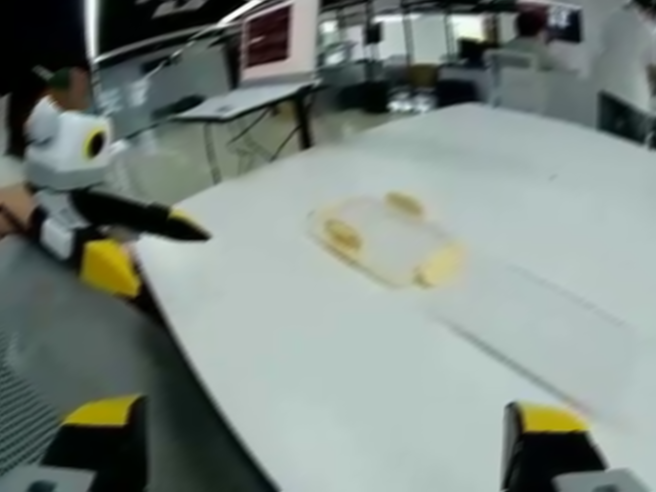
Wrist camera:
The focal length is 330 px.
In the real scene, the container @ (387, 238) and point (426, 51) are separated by 18 ft, point to point.
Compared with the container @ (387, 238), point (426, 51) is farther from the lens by 14 ft.
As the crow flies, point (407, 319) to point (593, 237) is 1 ft.
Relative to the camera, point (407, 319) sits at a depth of 1 ft.
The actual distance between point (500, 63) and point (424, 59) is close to 10 ft.
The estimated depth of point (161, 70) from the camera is 15 ft.
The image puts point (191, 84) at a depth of 15 ft.
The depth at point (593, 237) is 1 ft.
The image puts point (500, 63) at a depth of 7 ft.
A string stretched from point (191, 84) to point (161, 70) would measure 2 ft.
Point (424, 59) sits 15 ft from the camera.
